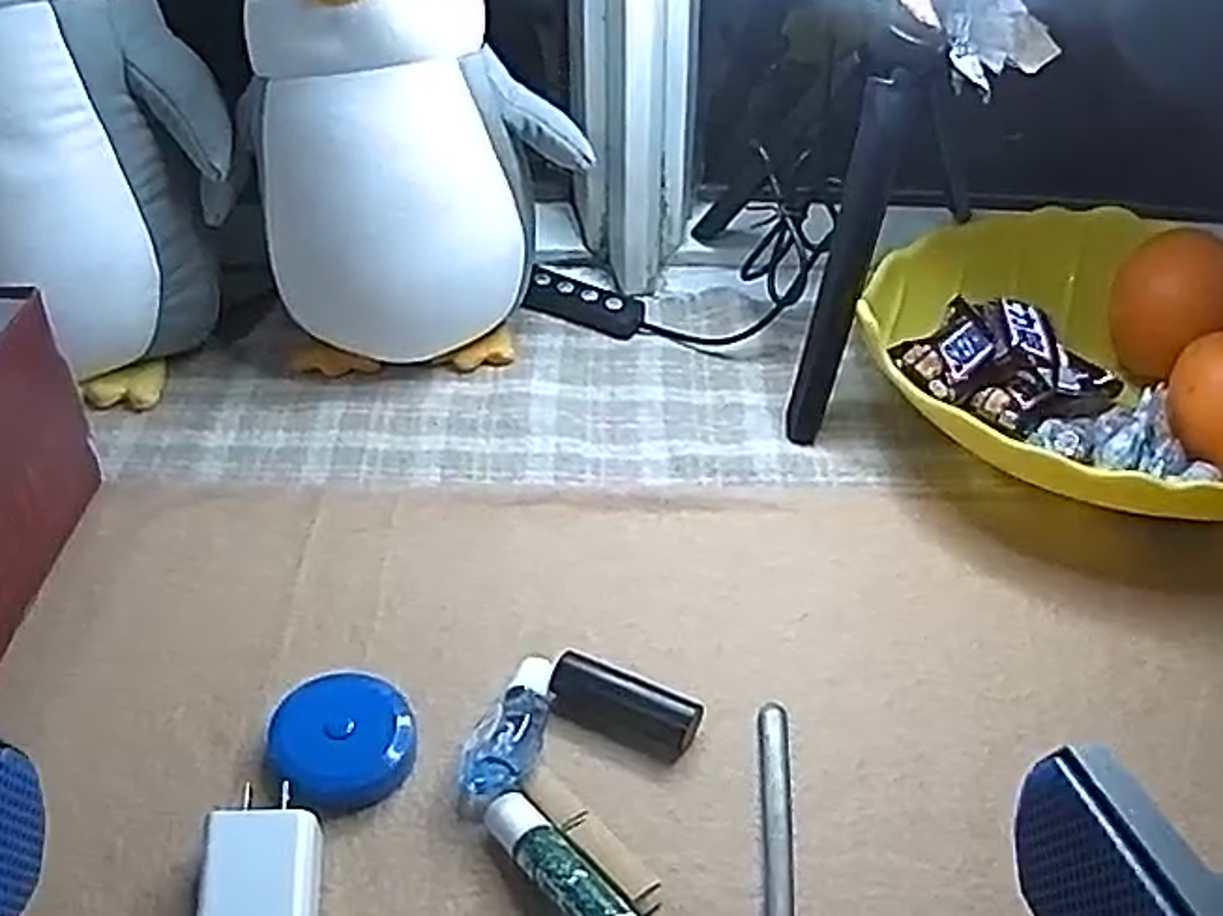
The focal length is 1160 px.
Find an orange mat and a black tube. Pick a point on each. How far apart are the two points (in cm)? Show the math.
Orange mat: pixel (1177, 611), depth ≈ 40.9 cm
Black tube: pixel (628, 705), depth ≈ 37.9 cm
Gap in the image plane ≈ 22.9 cm
Depth gap = 40.9 - 37.9 = 3.0 cm
Distance = √(gap in the image plane² + depth gap²) = √(22.9² + 3.0²) = 23.1 cm
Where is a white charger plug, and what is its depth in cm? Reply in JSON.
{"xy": [259, 886], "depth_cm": 31.8}
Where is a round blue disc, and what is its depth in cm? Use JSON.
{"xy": [343, 746], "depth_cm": 36.8}
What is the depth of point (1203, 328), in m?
0.475
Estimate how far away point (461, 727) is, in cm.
38.9
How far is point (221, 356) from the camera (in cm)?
56.8
